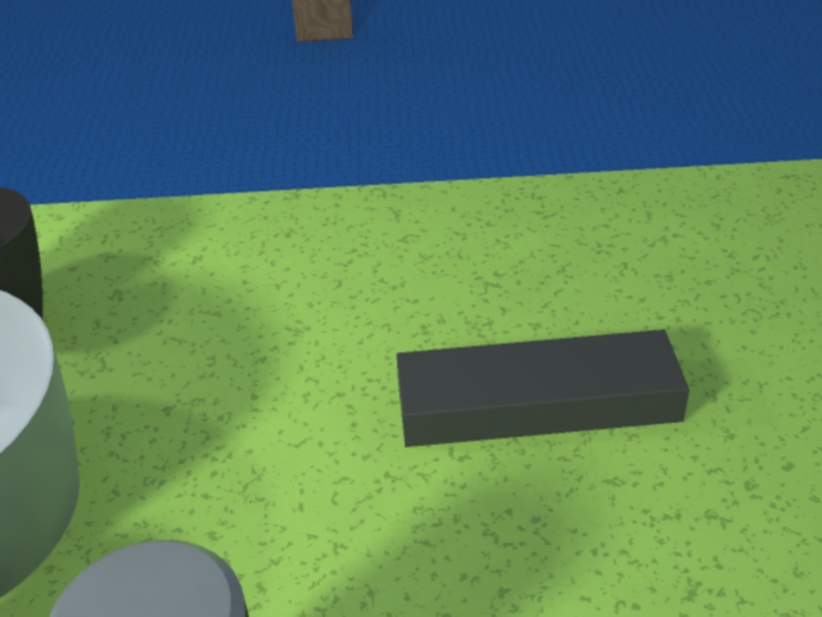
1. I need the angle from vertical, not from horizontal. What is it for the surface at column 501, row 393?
90 degrees.
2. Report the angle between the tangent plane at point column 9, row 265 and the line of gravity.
7 degrees.
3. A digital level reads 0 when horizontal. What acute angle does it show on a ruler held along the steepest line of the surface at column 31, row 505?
84 degrees.
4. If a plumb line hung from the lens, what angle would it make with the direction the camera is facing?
49 degrees.
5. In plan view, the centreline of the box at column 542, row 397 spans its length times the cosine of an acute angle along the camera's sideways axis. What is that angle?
5 degrees.
